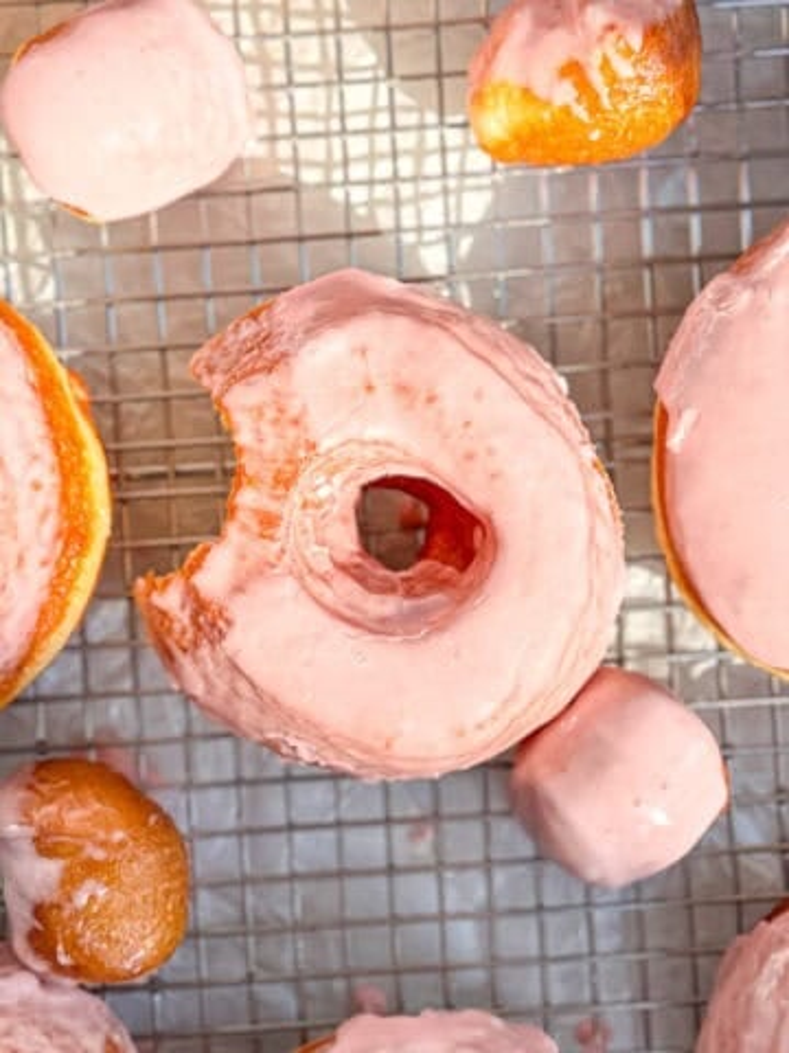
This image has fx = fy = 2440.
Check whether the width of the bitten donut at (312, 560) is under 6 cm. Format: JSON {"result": false}
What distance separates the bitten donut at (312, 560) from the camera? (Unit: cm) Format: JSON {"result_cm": 44.4}
